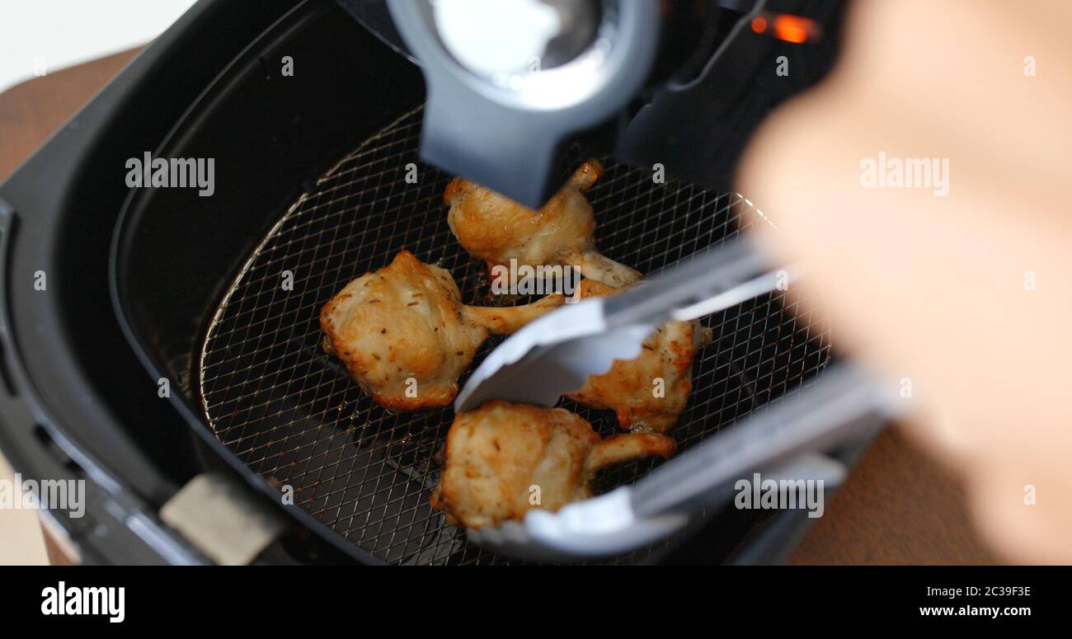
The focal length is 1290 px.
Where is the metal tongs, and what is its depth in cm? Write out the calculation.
Position in the image: (699, 467)
Edges: (458, 410), (869, 381)
Span in the image = sqrt((869 - 458)^2 + (410 - 381)^2) = 412 px
True span: about 11.7 cm
Distance from the camera = focal length * true span / span in the image = 1290 * 11.7 / 412 = 36.6 cm
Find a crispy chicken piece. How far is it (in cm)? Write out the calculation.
Position in the image: (525, 462)
Edges: (439, 477), (671, 439)
Span in the image = sqrt((671 - 439)^2 + (477 - 439)^2) = 235 px
True span: about 7.9 cm
Distance from the camera = focal length * true span / span in the image = 1290 * 7.9 / 235 = 43.4 cm
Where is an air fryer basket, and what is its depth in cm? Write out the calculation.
Position in the image: (400, 448)
Edges: (203, 384), (782, 293)
Span in the image = sqrt((782 - 203)^2 + (384 - 293)^2) = 586 px
True span: about 21.8 cm
Distance from the camera = focal length * true span / span in the image = 1290 * 21.8 / 586 = 48.0 cm
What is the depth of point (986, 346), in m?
0.374
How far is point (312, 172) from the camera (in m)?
0.493
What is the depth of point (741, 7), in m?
0.396
